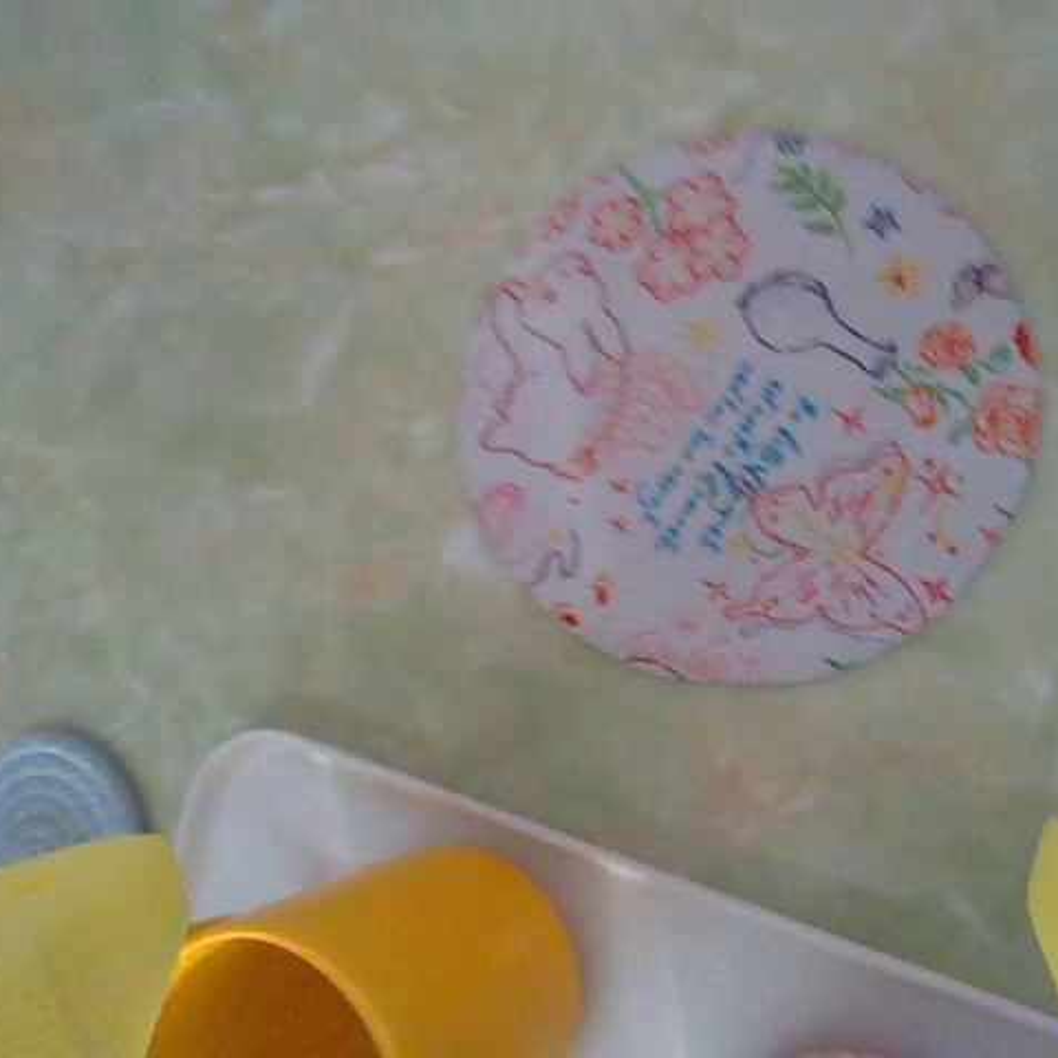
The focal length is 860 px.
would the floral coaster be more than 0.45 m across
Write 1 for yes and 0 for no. 0
